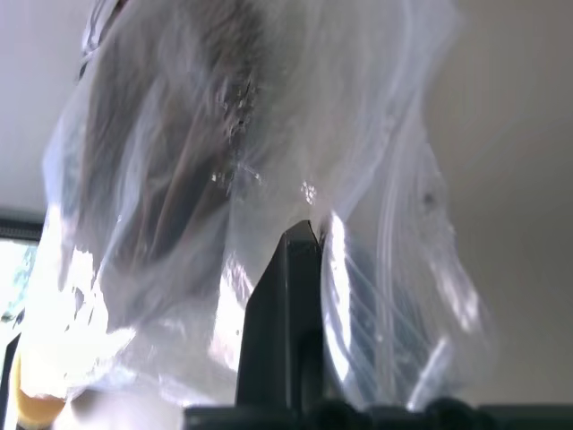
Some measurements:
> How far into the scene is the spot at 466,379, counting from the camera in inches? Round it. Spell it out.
Three inches
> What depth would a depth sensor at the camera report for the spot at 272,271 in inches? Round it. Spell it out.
Three inches
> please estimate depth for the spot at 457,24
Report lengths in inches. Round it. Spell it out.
Four inches
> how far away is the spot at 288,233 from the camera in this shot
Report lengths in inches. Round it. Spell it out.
Three inches
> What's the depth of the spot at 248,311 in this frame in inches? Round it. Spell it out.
Three inches
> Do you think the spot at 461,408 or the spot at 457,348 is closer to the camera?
The spot at 461,408
